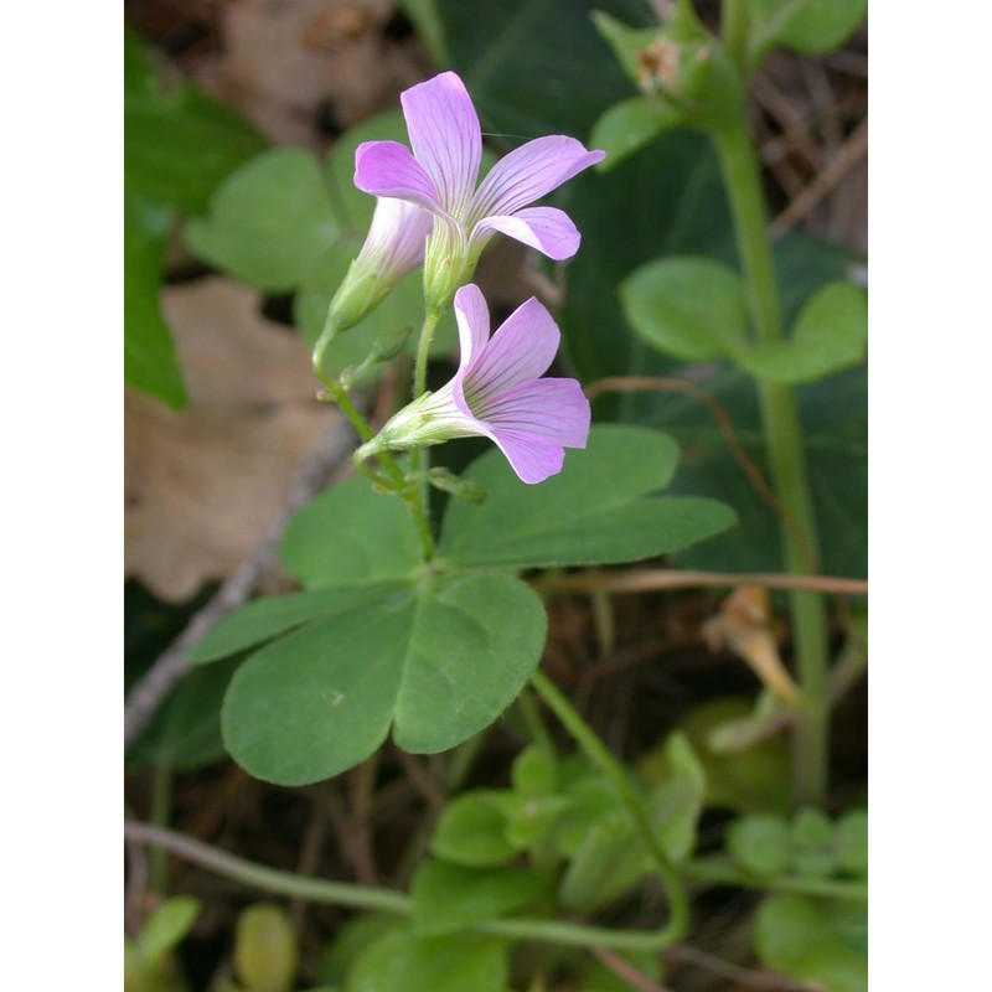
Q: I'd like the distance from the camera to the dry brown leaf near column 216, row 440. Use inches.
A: Around 7.8 inches.
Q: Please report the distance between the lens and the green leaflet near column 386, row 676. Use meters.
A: Around 0.132 meters.
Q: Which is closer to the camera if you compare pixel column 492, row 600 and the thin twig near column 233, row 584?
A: Pixel column 492, row 600.
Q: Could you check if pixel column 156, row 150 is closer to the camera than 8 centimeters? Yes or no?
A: No.
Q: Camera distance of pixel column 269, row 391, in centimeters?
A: Around 19.8 centimeters.
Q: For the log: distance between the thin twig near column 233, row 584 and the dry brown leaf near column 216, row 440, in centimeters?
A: Around 2.6 centimeters.
